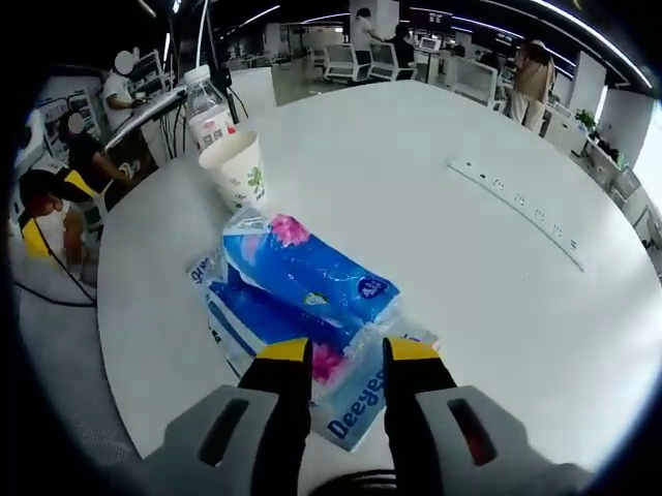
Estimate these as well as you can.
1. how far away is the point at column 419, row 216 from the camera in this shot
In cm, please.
Approx. 23.2 centimetres.
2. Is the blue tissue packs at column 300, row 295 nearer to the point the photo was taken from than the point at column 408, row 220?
Yes.
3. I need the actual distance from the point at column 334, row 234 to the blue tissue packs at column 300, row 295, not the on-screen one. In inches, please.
Approx. 3.6 inches.
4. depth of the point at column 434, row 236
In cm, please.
Approx. 21.5 centimetres.
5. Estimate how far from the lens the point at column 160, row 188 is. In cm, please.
Approx. 30.2 centimetres.
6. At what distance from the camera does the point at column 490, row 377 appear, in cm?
Approx. 12.3 centimetres.
